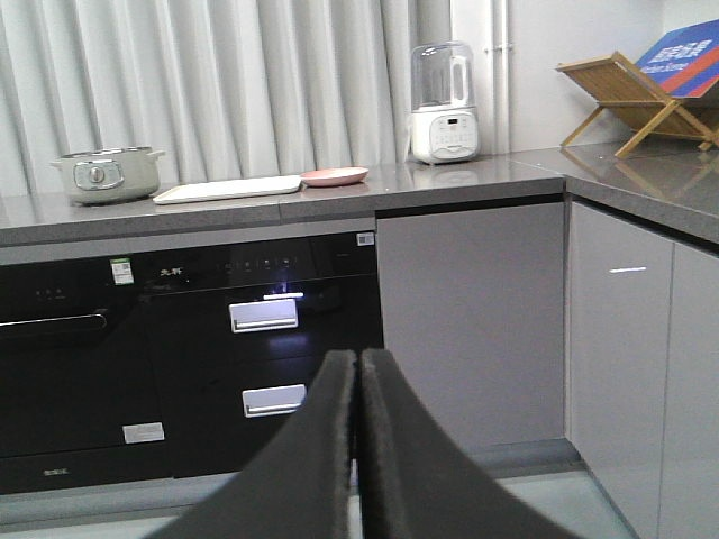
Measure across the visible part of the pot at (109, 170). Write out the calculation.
Actual size ≈ 13.5 cm
Edge pixels: (107, 150), (112, 201)
Size in the image = √((112 - 107)² + (201 - 150)²) = 51 px
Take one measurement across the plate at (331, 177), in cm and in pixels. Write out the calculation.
Actual size ≈ 17.0 cm
Edge pixels: (302, 179), (365, 175)
Size in the image = √((365 - 302)² + (179 - 175)²) = 63 px
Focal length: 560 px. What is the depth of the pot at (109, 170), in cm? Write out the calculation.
Distance = focal length × actual size / size in the image = 560 × 13.5 / 51 = 148.2 cm
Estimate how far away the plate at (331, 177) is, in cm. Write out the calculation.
Distance = focal length × actual size / size in the image = 560 × 17.0 / 63 = 151.1 cm
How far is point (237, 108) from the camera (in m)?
1.883
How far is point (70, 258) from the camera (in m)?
1.327
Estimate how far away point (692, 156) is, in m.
1.371
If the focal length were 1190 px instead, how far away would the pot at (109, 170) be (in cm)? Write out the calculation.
Distance = focal length × actual size / size in the image = 1190 × 13.5 / 51 = 315.0 cm
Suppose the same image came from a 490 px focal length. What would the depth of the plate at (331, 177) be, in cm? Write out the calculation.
Distance = focal length × actual size / size in the image = 490 × 17.0 / 63 = 132.2 cm
